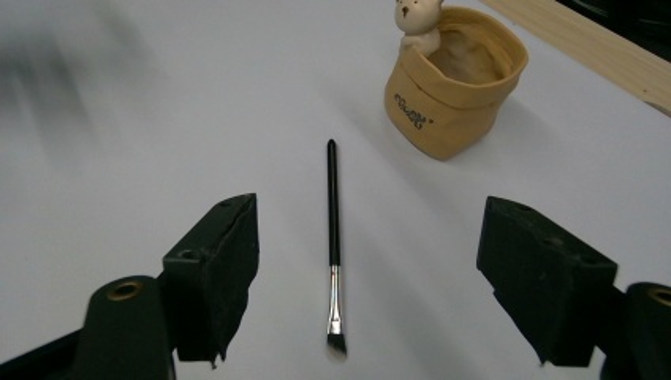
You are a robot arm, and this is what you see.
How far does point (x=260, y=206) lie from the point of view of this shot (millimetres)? about 250 mm
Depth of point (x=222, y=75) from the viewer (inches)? about 12.6 in
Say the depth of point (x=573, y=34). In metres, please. about 0.361 m
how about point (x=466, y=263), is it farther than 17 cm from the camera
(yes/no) yes
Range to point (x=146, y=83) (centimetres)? about 32.0 cm
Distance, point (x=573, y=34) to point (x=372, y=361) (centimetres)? about 38.7 cm
